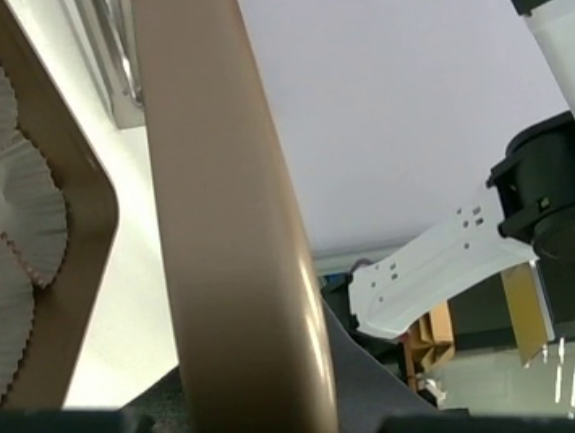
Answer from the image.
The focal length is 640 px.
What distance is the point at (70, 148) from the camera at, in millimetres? 299 mm
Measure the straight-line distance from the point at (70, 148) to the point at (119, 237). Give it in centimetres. 14.7 cm
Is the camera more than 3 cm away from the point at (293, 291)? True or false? true
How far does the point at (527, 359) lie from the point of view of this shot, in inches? 46.6 in
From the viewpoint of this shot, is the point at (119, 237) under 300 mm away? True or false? false
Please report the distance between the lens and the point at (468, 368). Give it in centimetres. 412.9 cm
